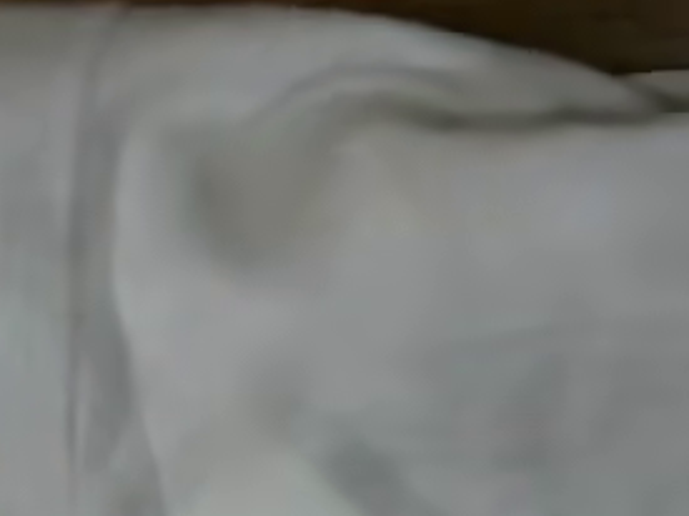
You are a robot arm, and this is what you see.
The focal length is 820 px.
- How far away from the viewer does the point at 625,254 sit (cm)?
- 16.1 centimeters
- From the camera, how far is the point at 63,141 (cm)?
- 14.9 centimeters
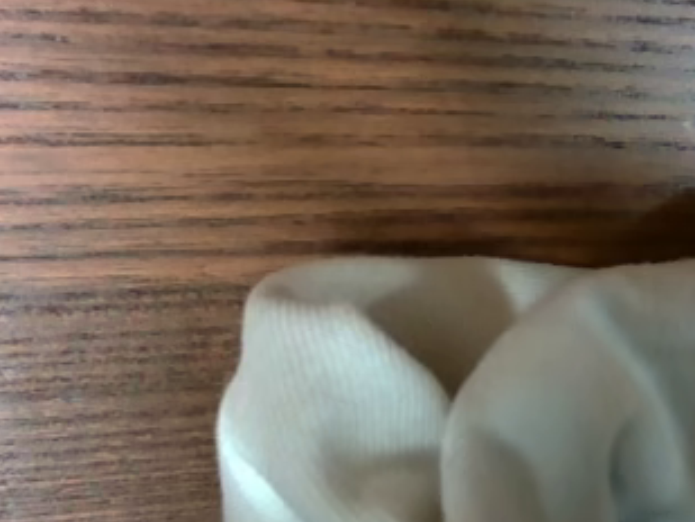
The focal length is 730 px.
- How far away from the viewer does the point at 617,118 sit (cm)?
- 8.2 centimeters
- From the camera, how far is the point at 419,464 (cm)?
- 6.8 centimeters
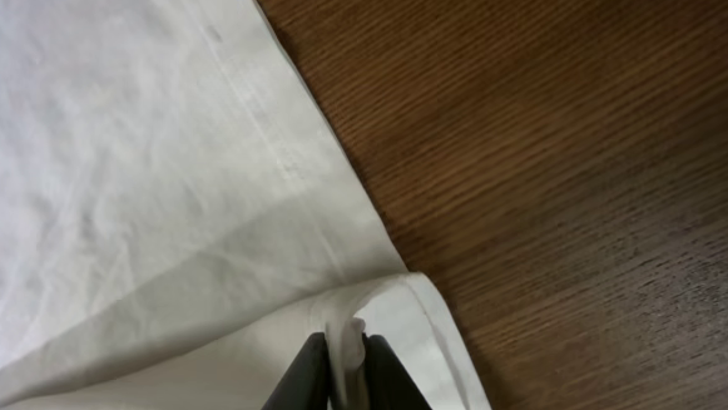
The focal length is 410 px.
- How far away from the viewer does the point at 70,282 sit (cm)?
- 17.5 centimeters
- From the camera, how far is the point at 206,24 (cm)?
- 15.9 centimeters
